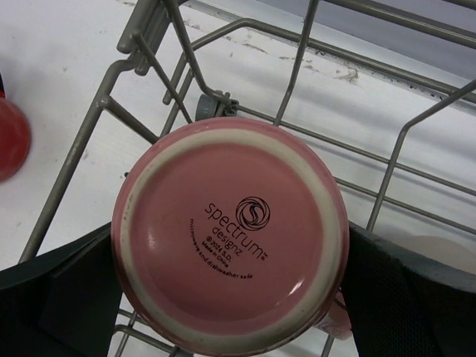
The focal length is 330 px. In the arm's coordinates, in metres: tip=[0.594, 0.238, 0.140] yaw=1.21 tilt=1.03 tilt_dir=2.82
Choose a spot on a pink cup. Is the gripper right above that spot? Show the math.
Pink cup: pixel (230, 223)
Spot straight below the gripper: (229, 216)
Error right in the picture ~ 0.004 m
Error up in the picture ~ -0.004 m
Picture right, in the arm's axes = (cos(yaw), sin(yaw)) = (cos(1.21), sin(1.21)) = (0.353, 0.936)
Picture up, in the arm's axes = (-sin(yaw), cos(yaw)) = (-0.936, 0.353)
Move = error right * picture right + error up * picture up = 0.004 * (0.353, 0.936) + (-0.004) * (-0.936, 0.353) = (0.005, 0.002) m
Goal = tip + move = (0.594, 0.238) + (0.005, 0.002) = (0.599, 0.240) m
Distance to move = sqrt(0.005**2 + 0.002**2) = 0.005 m
Lined up (within 0.02 m)? 0.005 < 0.02, so yes
